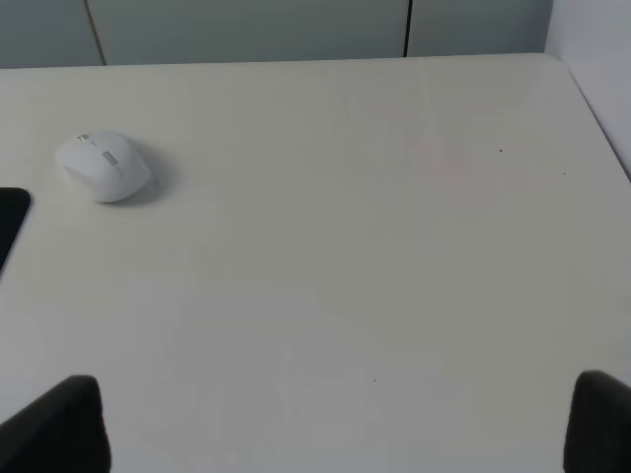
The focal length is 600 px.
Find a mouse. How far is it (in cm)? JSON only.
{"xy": [104, 166], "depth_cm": 48.9}
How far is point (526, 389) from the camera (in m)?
0.39
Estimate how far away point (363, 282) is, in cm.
44.4
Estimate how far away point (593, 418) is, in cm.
11.5
